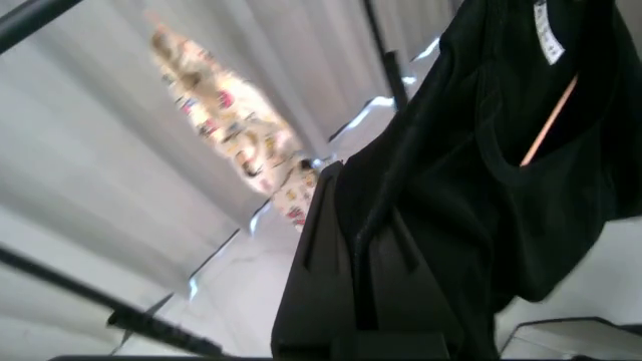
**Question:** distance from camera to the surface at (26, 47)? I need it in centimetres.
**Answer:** It's roughly 82.8 cm from the lens.

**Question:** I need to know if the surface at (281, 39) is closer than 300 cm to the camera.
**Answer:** yes

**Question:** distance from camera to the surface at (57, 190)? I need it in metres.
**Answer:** 1.034 m.

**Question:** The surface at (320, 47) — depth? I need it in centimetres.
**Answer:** It's 146.1 cm away.

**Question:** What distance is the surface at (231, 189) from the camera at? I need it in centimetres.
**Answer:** I'd say 150.0 cm.

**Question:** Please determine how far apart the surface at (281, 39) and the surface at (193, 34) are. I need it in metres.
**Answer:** My estimate is 0.368 m.

